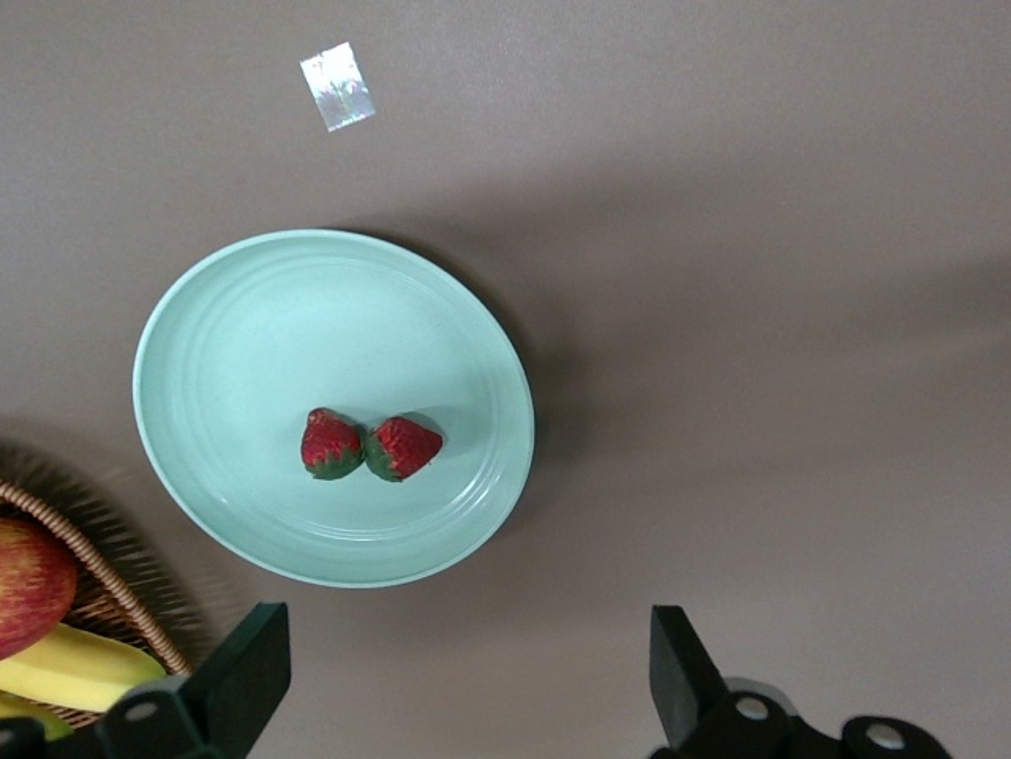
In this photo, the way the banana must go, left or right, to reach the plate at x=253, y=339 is right.
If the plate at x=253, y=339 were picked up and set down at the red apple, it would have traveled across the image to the left.
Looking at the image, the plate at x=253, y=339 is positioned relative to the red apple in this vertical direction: up.
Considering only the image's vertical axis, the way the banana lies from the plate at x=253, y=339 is down.
